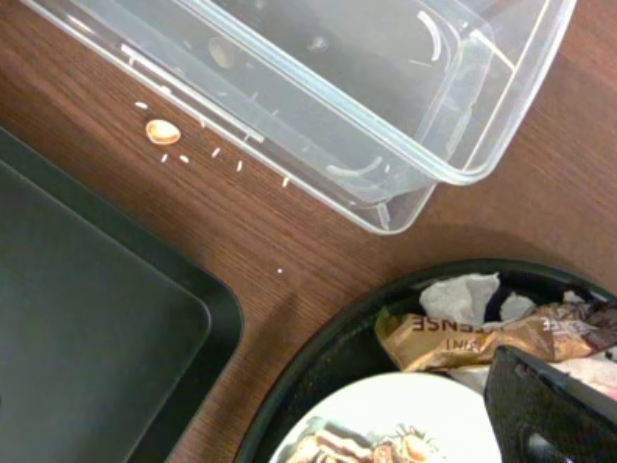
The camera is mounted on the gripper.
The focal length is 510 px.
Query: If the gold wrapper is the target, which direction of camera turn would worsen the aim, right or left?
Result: left
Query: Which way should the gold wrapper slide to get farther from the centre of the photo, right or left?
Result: right
